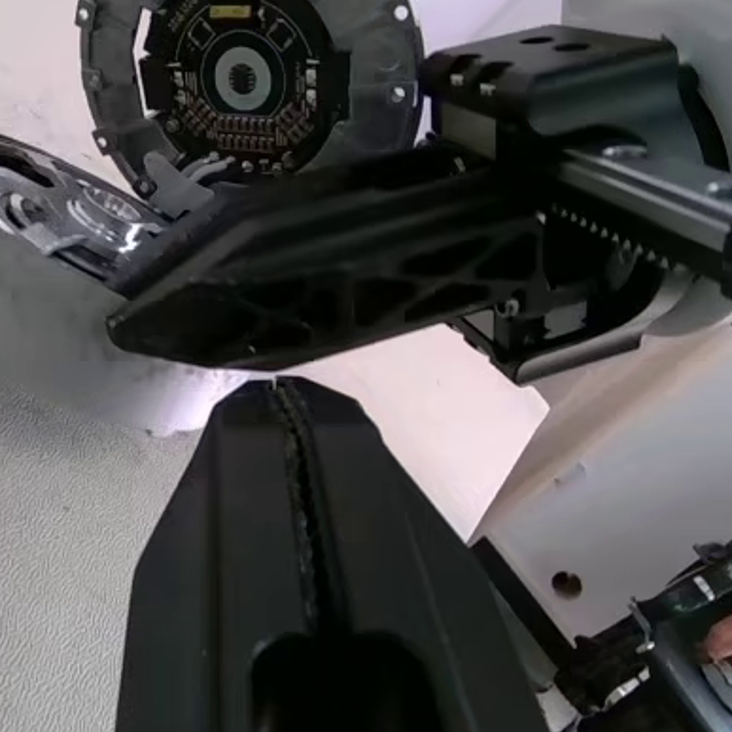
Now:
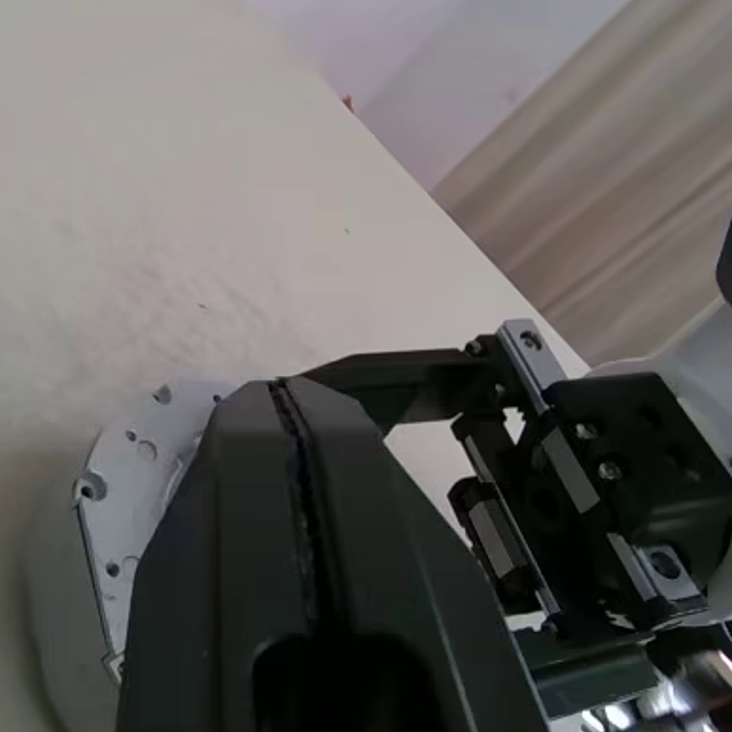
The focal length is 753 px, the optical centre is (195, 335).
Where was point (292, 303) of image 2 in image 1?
hidden
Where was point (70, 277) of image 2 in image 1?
out of view
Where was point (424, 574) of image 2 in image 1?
on the gripper
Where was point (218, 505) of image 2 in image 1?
on the gripper
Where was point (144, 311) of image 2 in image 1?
hidden
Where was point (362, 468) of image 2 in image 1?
on the gripper
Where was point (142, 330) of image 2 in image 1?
hidden
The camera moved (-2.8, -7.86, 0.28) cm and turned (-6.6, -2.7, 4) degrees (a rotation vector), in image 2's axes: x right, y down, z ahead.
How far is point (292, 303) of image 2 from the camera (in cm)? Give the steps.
Match in image 1: hidden, so can't triangulate
Depth by eye ≈ 37.4 cm
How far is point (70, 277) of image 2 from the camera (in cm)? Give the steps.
Match in image 1: out of view, so can't triangulate
Depth by eye ≈ 27.7 cm
